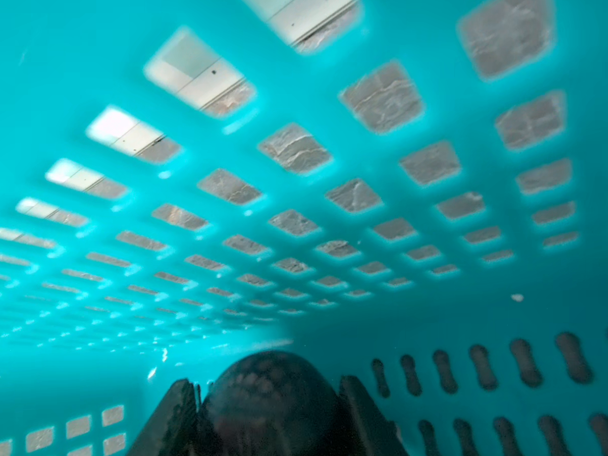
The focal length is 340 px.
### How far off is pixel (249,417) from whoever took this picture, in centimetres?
7.3

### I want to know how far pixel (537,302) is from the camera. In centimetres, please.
8.7

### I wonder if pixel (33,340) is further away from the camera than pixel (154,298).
Yes.

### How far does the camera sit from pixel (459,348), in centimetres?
9.5

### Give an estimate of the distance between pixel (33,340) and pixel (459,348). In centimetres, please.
13.2

